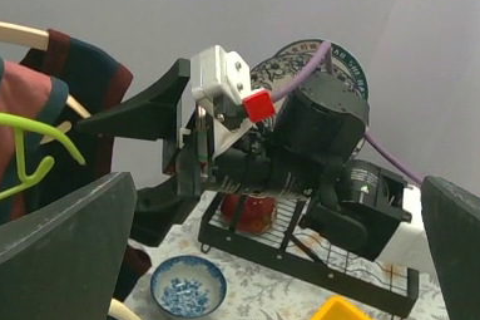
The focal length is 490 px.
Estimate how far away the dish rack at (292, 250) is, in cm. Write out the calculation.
True size ≈ 41.6 cm
Opposite edges: (206, 208), (418, 290)
Size in the image = √((418 − 206)² + (290 − 208)²) = 227 px
Distance from the camera = focal length × true size / size in the image = 490 × 41.6 / 227 = 89.8 cm
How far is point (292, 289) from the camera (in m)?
0.880
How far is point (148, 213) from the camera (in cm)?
37.3
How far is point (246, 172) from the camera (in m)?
0.398
